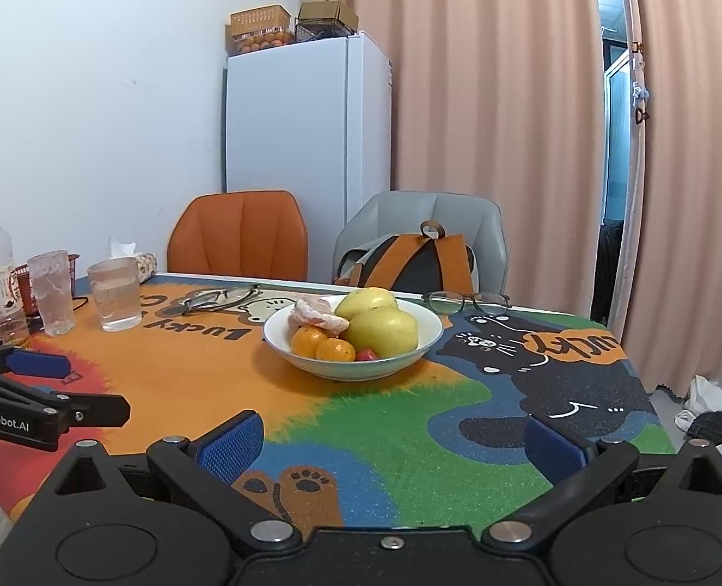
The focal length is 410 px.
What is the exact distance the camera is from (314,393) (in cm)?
39.2

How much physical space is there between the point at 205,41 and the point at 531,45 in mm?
1296

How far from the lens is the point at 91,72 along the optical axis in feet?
2.661

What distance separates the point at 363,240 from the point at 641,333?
133.1 centimetres

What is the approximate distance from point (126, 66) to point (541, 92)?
1530 millimetres

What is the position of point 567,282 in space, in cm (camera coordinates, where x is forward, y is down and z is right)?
(156.5, -5.3, 87.1)

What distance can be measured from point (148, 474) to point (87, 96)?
118.8 cm

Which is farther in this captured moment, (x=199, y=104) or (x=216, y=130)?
(x=216, y=130)

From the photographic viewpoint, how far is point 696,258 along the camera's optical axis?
51.87 inches

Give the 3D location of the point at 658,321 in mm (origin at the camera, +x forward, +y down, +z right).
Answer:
(1450, 108, 1315)

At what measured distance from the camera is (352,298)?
1.604 ft

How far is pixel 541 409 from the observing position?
1.150 ft

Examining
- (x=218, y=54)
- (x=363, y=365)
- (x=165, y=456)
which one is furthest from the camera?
(x=218, y=54)

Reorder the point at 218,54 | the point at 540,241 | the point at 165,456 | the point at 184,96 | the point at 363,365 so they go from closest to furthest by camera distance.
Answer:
the point at 165,456 → the point at 363,365 → the point at 184,96 → the point at 218,54 → the point at 540,241

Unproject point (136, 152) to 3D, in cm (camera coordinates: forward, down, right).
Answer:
(105.3, -43.4, -69.0)

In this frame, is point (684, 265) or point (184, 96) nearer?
point (184, 96)

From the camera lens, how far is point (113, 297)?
534 mm

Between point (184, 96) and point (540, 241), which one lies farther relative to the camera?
point (540, 241)

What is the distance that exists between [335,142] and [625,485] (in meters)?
1.345

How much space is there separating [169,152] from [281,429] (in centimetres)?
117.9

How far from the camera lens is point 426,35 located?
1.497 meters

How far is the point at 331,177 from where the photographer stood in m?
1.322

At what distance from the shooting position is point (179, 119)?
1199mm
